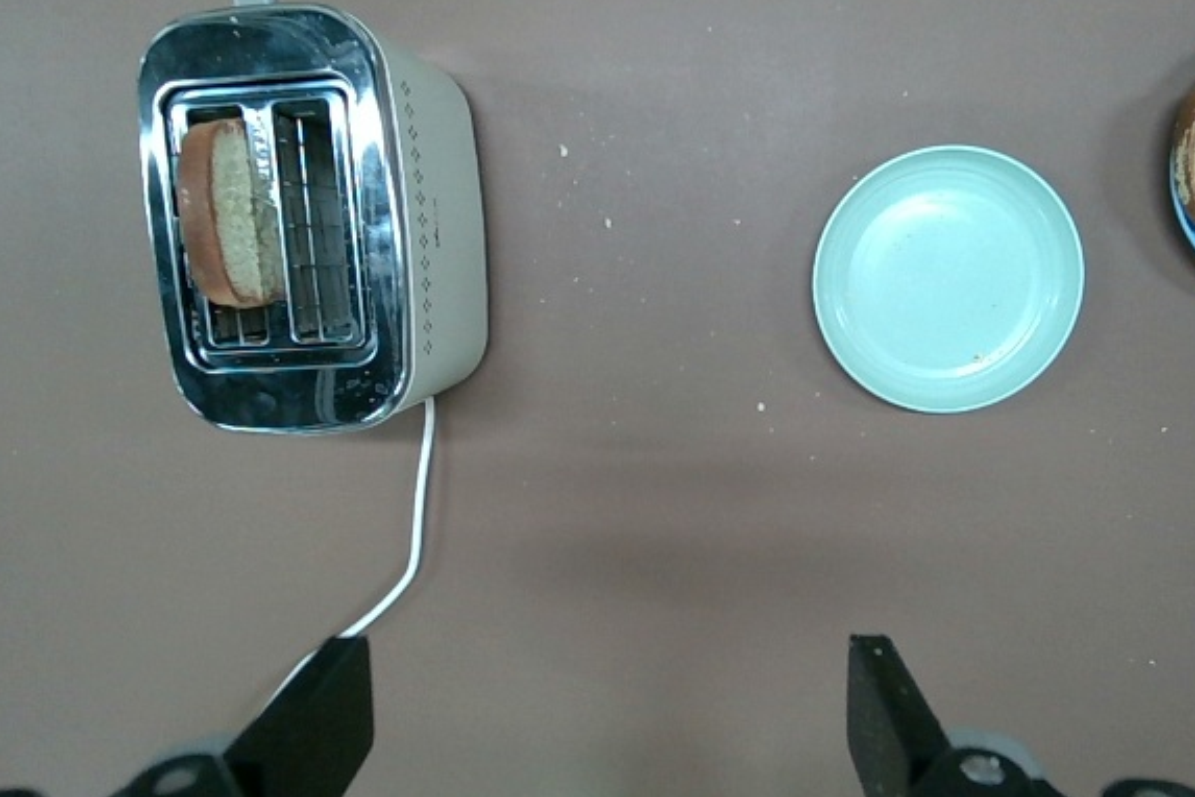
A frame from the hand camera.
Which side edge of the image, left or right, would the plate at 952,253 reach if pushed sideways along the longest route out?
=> left
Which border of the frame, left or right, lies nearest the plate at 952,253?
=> right
